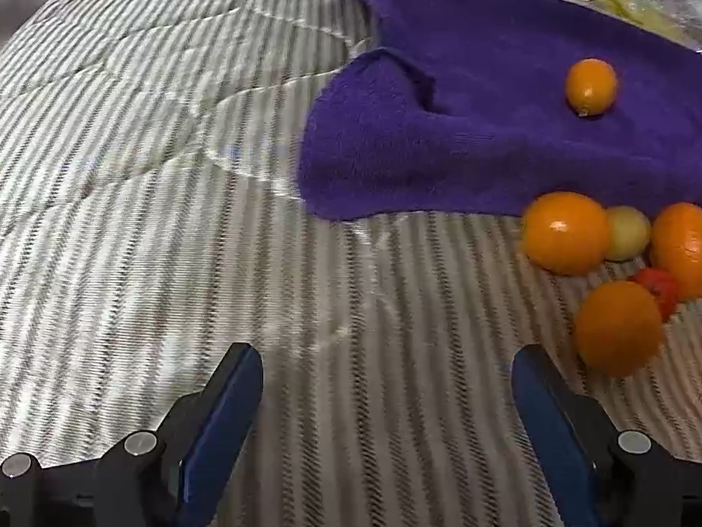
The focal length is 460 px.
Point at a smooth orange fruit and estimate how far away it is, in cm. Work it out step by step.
Position in the image: (564, 228)
Edge pixels: (564, 275), (567, 192)
Size in pixels = sqrt((567 - 564)^2 + (275 - 192)^2) = 83 px
Actual size ≈ 3.1 cm
Distance = focal length * actual size / size in pixels = 460 * 3.1 / 83 = 17.2 cm
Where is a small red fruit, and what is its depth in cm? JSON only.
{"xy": [659, 282], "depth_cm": 15.3}
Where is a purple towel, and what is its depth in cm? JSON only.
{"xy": [381, 124], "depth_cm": 15.5}
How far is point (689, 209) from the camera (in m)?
0.162
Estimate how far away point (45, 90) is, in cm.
19.1
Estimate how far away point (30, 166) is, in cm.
15.7
